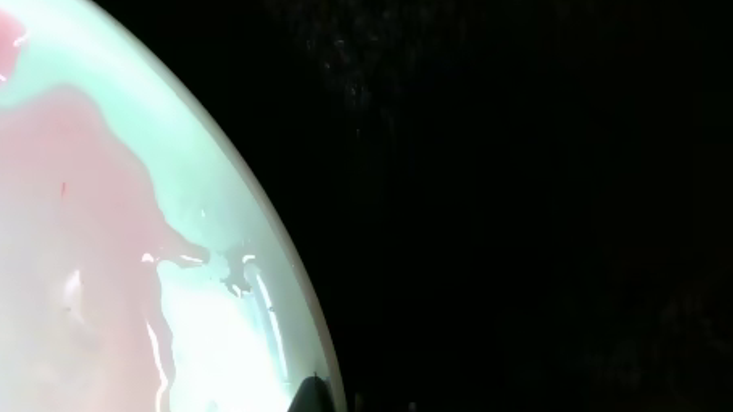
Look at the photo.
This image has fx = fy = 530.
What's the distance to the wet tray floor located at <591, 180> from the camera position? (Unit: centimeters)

Seen from the camera, the wet tray floor located at <591, 180> lies at a depth of 9.0 cm.

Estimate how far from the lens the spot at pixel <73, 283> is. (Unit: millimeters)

The spot at pixel <73, 283> has a depth from the camera of 104 mm.

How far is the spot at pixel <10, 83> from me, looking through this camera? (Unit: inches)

In this image, the depth of the spot at pixel <10, 83> is roughly 3.9 in.

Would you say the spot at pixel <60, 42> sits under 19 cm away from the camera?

Yep.

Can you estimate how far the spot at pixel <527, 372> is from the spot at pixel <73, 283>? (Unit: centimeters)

From the spot at pixel <73, 283> to the spot at pixel <527, 372> it is 9.2 cm.

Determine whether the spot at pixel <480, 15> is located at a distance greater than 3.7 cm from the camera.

Yep.

